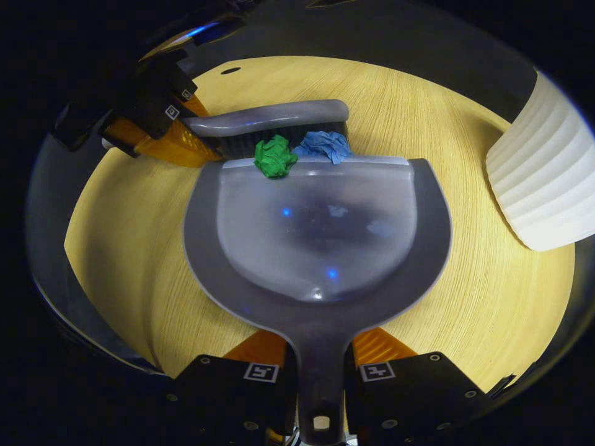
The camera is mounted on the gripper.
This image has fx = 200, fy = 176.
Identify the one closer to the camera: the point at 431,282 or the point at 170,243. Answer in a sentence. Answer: In the depth comparison of the point at 431,282 and the point at 170,243, the closer one is the point at 431,282.
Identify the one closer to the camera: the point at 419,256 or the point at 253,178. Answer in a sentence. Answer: In the depth comparison of the point at 419,256 and the point at 253,178, the closer one is the point at 419,256.
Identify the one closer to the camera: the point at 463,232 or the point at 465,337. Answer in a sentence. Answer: In the depth comparison of the point at 463,232 and the point at 465,337, the closer one is the point at 465,337.
